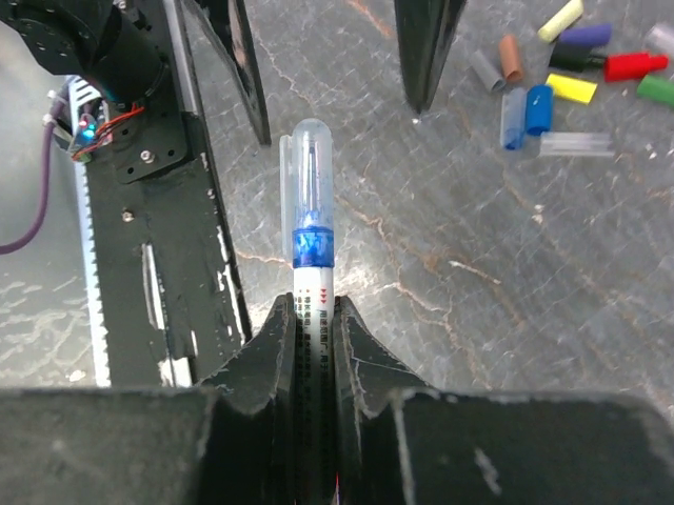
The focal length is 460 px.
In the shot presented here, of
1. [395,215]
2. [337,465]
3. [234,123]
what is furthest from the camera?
[234,123]

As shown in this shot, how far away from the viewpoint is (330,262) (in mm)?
126

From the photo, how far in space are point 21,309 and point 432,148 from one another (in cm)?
36.4

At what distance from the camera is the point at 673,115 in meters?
0.291

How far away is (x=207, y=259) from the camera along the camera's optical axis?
1.144 ft

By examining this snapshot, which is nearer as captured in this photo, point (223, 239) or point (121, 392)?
point (121, 392)

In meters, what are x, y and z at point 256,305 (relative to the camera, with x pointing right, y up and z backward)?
(-0.059, -0.039, -0.330)

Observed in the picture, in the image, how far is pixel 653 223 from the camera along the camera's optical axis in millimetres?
279

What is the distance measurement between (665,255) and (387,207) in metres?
0.170

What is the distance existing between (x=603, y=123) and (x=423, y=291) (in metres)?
0.161

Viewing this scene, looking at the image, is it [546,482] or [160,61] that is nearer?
[546,482]

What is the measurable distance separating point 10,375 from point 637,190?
0.484 m

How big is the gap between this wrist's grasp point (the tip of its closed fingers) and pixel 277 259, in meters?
0.190

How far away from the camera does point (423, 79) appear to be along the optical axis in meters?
0.160

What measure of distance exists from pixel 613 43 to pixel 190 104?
0.324m

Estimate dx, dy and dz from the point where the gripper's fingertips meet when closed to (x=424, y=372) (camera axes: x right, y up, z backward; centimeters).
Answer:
(6.2, -5.9, -14.0)

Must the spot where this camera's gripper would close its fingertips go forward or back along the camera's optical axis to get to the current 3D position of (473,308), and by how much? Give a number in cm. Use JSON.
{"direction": "forward", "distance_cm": 14.2}

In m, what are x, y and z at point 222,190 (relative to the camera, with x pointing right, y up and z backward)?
(-0.092, 0.049, -0.362)

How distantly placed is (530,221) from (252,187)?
7.97 inches

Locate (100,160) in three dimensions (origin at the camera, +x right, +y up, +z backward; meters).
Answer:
(-0.211, 0.082, -0.397)

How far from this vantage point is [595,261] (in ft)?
0.922

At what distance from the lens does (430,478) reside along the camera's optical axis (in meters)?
0.030

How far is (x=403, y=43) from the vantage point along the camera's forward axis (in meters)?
0.164

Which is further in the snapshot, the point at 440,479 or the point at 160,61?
the point at 160,61

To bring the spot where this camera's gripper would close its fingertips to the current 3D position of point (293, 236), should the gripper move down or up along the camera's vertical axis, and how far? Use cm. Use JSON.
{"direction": "up", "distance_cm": 2.2}

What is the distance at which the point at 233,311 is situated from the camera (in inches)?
13.10

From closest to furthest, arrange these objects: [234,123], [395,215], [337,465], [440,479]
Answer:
[440,479], [337,465], [395,215], [234,123]
